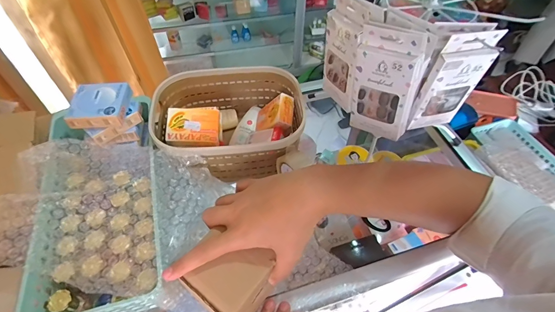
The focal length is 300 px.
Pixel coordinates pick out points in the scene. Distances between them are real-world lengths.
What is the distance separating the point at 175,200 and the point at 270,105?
0.733 feet

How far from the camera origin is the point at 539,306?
250 millimetres

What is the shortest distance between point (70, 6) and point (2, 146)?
675mm

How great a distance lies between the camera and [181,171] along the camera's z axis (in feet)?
1.289

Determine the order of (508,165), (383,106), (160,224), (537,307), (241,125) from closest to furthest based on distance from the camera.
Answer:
1. (537,307)
2. (160,224)
3. (383,106)
4. (241,125)
5. (508,165)

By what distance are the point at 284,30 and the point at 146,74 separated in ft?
3.797

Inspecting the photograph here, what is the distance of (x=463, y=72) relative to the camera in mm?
353

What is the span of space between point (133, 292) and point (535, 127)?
1.061 m

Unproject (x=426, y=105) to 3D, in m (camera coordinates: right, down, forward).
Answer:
(0.194, -0.065, 0.393)

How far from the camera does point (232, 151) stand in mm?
408

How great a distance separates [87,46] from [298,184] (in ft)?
3.269

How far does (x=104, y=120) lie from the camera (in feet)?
1.243

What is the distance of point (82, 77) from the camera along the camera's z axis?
97.6cm

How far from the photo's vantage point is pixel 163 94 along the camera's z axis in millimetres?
466

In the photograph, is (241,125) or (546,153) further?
(546,153)

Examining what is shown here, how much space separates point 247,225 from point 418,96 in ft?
0.876

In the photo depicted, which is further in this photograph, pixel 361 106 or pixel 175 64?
pixel 175 64

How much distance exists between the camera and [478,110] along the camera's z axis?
0.816 meters

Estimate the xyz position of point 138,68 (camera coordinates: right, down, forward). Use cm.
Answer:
(-59.5, -37.5, 129.8)

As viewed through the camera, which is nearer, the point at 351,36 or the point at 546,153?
the point at 351,36

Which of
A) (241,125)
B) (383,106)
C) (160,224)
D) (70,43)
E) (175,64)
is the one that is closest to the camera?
(160,224)

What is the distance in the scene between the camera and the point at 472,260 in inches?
13.71

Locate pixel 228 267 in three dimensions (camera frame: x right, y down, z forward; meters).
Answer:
(-0.051, 0.116, 0.313)
